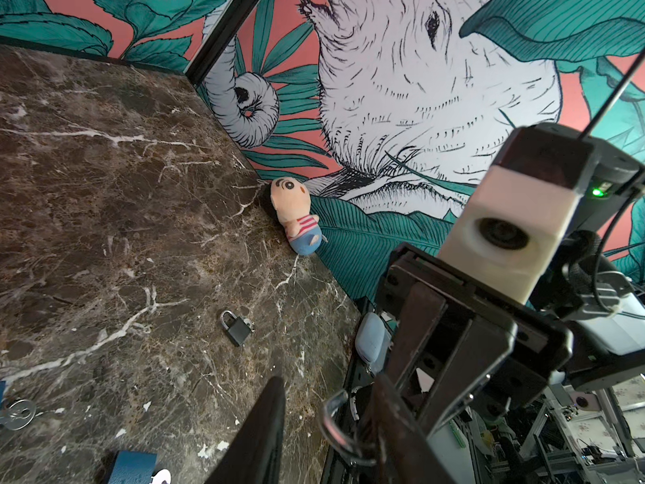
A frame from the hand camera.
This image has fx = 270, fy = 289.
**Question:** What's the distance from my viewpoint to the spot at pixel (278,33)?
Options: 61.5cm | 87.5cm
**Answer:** 61.5cm

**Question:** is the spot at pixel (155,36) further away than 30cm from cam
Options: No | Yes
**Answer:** Yes

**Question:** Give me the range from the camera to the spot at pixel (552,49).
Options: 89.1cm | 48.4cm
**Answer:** 48.4cm

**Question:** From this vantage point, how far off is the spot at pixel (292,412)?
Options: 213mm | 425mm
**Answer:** 425mm

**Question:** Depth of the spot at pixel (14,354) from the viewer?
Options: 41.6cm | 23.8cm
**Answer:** 23.8cm

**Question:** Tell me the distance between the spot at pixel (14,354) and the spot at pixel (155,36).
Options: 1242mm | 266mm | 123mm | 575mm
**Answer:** 575mm

